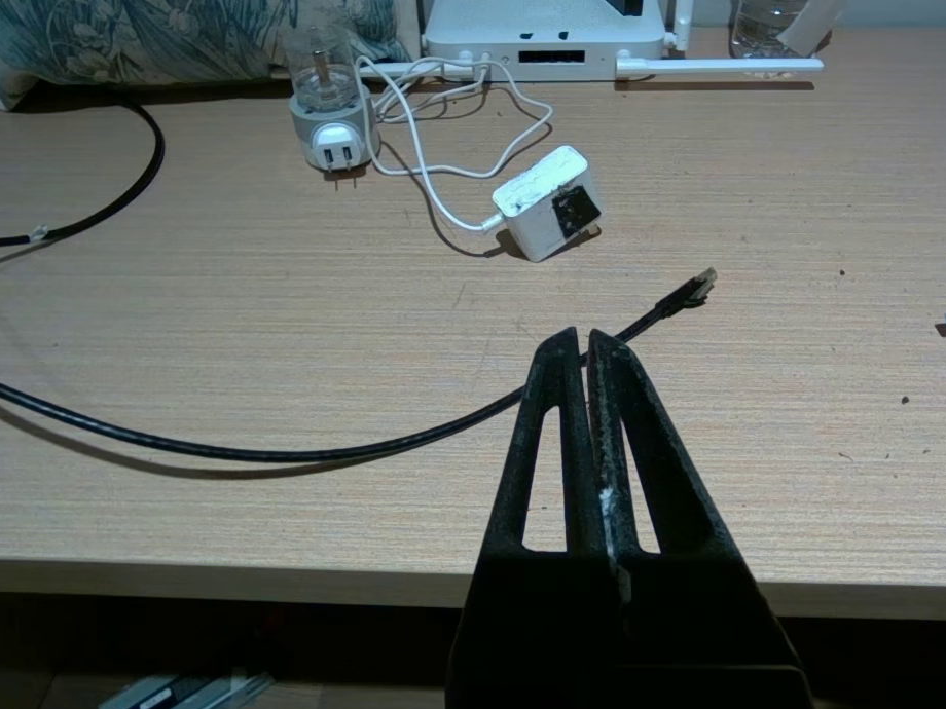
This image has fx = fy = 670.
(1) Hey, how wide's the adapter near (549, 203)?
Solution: 5.8 cm or so.
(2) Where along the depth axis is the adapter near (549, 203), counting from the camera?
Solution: 40.3 cm.
